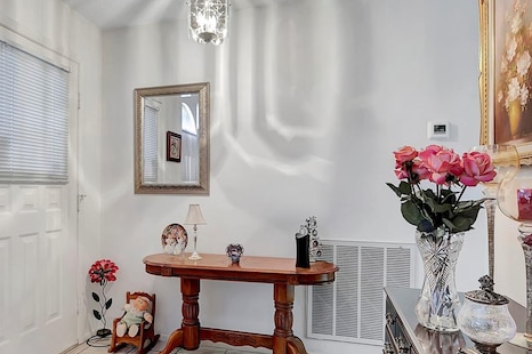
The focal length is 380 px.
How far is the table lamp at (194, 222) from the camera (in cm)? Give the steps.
Opposite edges: (193, 203), (199, 259)
Real span ≈ 39.3 cm
Span in the image = √((199 - 193)² + (259 - 203)²) = 56 px
Depth = focal length · real span / span in the image = 380 · 39.3 / 56 = 266.7 cm
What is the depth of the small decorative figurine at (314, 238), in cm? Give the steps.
Opposite edges: (307, 217), (315, 261)
Real span ≈ 29.8 cm
Span in the image = √((315 - 307)² + (261 - 217)²) = 45 px
Depth = focal length · real span / span in the image = 380 · 29.8 / 45 = 251.6 cm
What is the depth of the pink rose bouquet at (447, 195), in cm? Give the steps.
Opposite edges: (386, 183), (488, 182)
Real span ≈ 31.1 cm
Span in the image = √((488 - 386)² + (183 - 182)²) = 102 px
Depth = focal length · real span / span in the image = 380 · 31.1 / 102 = 115.9 cm
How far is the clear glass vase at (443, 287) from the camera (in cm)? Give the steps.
Opposite edges: (439, 232), (434, 330)
Real span ≈ 30.8 cm
Span in the image = √((439 - 434)² + (330 - 232)²) = 98 px
Depth = focal length · real span / span in the image = 380 · 30.8 / 98 = 119.4 cm
